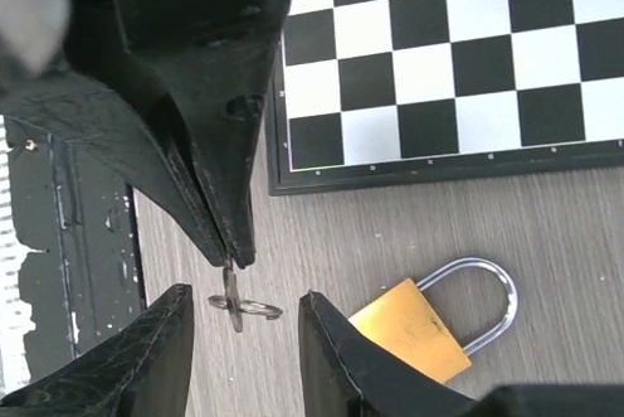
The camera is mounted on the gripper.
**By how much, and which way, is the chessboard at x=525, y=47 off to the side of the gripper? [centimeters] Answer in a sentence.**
Taken left-right from the claw, the chessboard at x=525, y=47 is located 16.6 centimetres right.

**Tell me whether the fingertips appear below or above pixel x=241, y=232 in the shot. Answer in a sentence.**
In the shot, the fingertips are below pixel x=241, y=232.

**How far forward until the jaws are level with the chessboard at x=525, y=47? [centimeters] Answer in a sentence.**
The remaining forward travel before the fingers are even with the chessboard at x=525, y=47 is 21.6 centimetres.

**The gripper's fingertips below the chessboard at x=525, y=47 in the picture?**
Yes.

